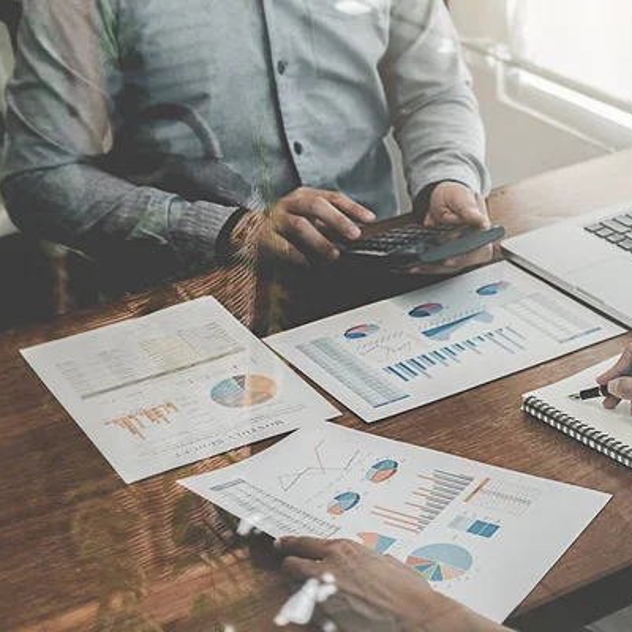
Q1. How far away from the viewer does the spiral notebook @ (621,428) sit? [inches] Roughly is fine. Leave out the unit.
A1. 54

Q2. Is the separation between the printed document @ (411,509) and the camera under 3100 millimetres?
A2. Yes.

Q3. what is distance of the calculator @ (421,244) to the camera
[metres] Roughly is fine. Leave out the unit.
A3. 1.62

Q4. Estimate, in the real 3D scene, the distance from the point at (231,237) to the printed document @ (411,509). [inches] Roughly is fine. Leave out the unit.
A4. 15

